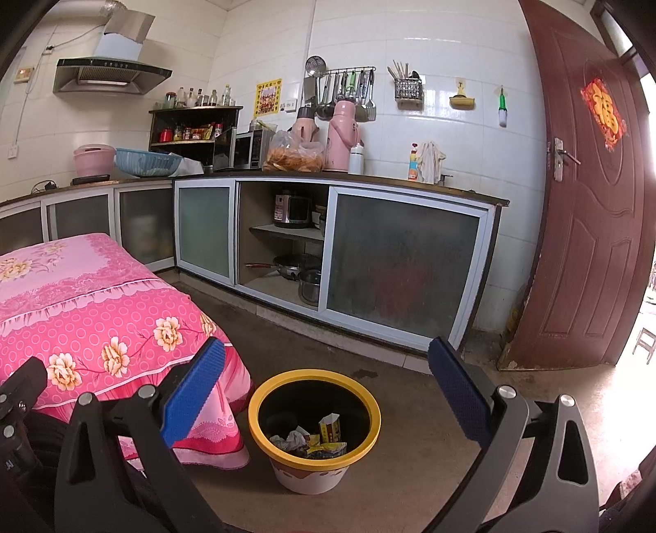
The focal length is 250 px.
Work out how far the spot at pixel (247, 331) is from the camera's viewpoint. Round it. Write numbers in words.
one hundred eighteen centimetres
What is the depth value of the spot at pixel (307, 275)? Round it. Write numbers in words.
one hundred twenty-eight centimetres
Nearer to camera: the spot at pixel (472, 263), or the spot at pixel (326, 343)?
the spot at pixel (472, 263)
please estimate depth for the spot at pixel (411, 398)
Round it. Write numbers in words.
eighty-two centimetres
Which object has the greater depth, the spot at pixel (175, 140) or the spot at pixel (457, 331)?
the spot at pixel (175, 140)
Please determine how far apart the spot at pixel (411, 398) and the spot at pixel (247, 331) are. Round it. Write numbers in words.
eighty-two centimetres
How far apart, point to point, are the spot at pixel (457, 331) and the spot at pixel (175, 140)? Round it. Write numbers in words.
two hundred thirty-six centimetres
